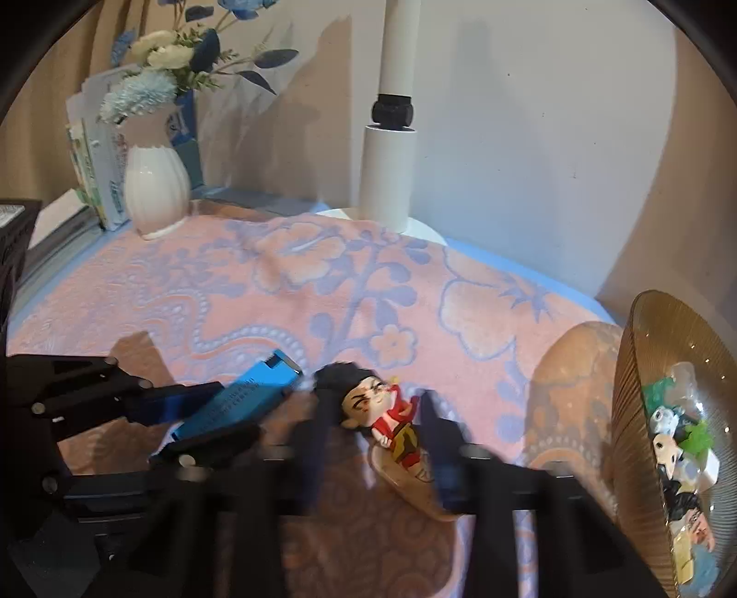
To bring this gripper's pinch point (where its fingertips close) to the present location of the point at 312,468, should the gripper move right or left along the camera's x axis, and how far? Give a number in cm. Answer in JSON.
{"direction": "left", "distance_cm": 1.8}

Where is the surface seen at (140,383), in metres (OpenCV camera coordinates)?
(-0.112, 0.028, 0.101)

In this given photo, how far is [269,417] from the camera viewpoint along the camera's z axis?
136 millimetres

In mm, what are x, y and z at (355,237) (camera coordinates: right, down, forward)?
(-14, -74, 232)

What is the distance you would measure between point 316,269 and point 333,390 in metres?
0.11

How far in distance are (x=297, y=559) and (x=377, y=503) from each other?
46mm

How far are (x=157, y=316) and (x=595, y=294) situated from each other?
17.12 inches

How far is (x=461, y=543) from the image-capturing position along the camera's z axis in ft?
0.32

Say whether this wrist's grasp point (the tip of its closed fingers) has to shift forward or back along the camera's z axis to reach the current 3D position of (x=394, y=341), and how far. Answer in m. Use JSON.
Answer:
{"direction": "forward", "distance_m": 0.047}

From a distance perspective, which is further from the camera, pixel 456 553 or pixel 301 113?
pixel 301 113

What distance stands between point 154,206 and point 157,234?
39 mm

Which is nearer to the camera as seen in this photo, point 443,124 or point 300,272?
point 300,272

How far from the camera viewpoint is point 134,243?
0.840 feet

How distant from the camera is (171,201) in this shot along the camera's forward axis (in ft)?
0.82

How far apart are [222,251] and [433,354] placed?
213 millimetres

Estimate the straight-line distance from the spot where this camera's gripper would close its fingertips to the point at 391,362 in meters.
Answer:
0.04

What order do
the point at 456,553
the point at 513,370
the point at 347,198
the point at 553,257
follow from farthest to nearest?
1. the point at 347,198
2. the point at 553,257
3. the point at 513,370
4. the point at 456,553

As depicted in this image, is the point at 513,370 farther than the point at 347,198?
No

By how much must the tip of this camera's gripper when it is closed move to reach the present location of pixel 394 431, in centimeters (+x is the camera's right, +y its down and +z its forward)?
(0.8, 0.9, -1.3)

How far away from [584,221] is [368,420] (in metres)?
0.28

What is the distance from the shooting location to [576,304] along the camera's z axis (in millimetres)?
213

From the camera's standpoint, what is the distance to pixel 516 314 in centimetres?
19.8

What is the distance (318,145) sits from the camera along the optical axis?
30.2cm

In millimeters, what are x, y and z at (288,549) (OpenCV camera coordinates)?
(-36, 97, 91)

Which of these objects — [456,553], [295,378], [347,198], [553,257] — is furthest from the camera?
[347,198]

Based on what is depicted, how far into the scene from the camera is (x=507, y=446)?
13.1 cm

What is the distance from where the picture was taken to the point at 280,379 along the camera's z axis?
142mm
